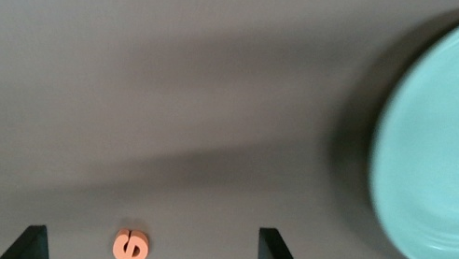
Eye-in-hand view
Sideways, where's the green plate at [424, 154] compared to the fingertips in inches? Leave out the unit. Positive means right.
7.1
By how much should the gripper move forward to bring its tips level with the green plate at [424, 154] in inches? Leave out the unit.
3.3
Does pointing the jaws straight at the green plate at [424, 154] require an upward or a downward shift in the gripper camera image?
up
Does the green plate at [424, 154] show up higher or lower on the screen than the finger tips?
higher
